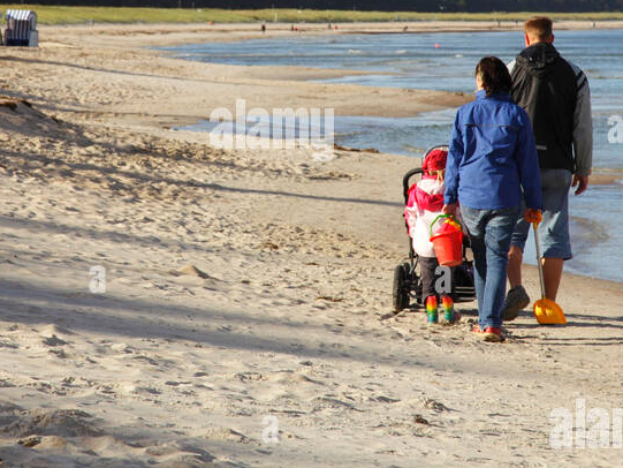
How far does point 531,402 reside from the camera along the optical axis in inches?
255

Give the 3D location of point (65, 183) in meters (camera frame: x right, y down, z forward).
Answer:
(-2.81, -0.57, 13.26)

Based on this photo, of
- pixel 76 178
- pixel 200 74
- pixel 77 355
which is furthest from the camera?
pixel 200 74

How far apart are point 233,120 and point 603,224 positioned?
12.8m

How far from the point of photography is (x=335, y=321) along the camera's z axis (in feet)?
27.0

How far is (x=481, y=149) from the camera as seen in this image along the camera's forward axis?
25.1ft

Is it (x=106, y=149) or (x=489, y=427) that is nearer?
(x=489, y=427)

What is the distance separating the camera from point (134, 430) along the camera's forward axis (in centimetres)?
523

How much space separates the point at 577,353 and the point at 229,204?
669 cm

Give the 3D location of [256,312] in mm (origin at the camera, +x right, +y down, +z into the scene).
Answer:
(-388, 548, 8210)

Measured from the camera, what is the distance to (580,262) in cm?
1193

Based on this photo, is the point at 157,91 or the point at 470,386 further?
the point at 157,91

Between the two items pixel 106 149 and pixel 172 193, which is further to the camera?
pixel 106 149

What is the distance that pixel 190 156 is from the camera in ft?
58.6

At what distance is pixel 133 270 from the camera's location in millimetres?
9228

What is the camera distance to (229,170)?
17023 mm

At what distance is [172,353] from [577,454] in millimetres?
2397

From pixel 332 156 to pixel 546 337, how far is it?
454 inches

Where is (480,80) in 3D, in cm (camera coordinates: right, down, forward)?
(109, -99, 755)

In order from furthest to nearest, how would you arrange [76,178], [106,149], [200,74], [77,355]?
[200,74] > [106,149] > [76,178] > [77,355]

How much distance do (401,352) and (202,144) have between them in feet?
41.8

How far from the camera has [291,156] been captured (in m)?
19.3

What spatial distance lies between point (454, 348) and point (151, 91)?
25.3 meters
